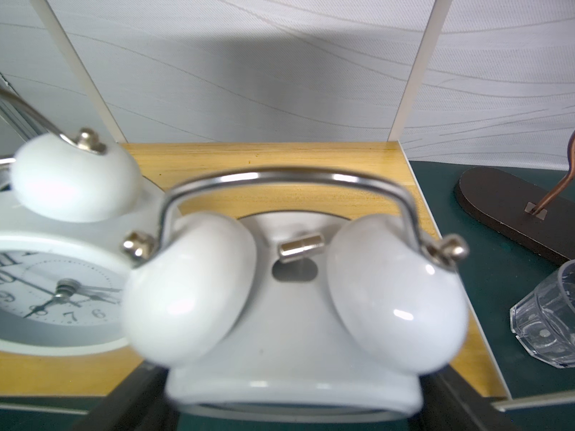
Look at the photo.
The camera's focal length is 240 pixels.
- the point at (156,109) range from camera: 455 mm
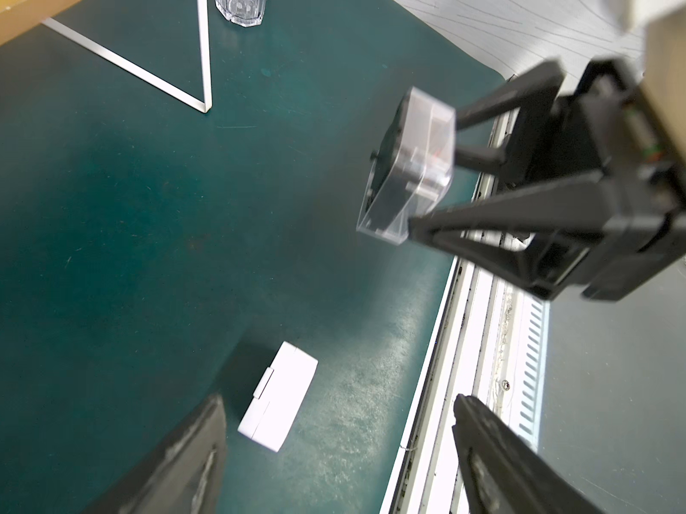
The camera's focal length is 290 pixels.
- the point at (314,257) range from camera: 310 mm
